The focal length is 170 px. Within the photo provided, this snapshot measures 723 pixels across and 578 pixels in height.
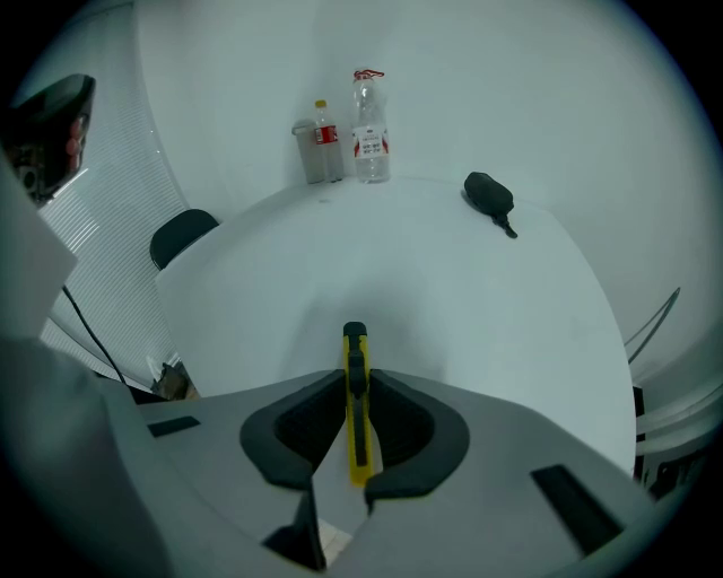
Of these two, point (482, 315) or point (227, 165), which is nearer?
point (482, 315)

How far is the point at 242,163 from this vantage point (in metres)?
0.620

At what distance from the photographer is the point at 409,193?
37.3 cm

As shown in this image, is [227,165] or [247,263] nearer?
[247,263]

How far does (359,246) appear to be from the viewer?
0.240m

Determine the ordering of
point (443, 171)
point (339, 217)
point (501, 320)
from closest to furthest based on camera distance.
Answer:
point (501, 320) → point (339, 217) → point (443, 171)

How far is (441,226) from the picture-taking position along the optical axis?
0.263 metres

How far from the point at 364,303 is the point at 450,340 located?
3.53 inches

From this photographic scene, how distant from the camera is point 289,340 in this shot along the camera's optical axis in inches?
6.06

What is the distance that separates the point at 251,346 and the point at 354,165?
0.610m

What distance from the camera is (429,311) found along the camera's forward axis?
16.0 cm

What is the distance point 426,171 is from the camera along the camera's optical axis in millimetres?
436

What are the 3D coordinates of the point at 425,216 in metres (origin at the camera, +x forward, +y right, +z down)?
(0.289, 0.117, -0.128)

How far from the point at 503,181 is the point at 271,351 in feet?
2.051

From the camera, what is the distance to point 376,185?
17.15 inches

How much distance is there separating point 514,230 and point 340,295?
12.94 inches

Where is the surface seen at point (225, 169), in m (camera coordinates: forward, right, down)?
(0.680, -0.750, -0.640)
